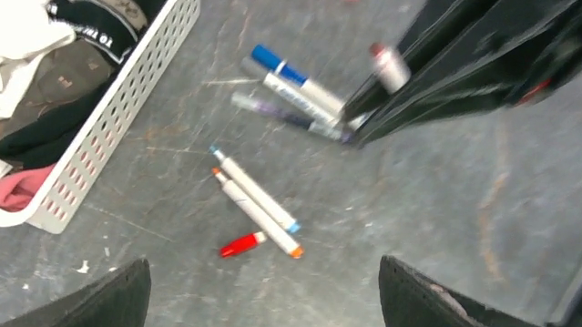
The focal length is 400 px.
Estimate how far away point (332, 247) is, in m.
0.369
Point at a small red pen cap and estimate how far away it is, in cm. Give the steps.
Position in the image: (252, 240)
Edges: (219, 255), (264, 234)
Size in the image = sqrt((264 - 219)^2 + (255 - 234)^2) = 50 px
Real size: about 4.3 cm
Depth = focal length * real size / size in the image = 400 * 4.3 / 50 = 34.4 cm
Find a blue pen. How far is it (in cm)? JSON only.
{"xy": [311, 89], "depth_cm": 39.5}
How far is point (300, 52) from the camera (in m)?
0.422
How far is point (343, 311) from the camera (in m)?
0.354
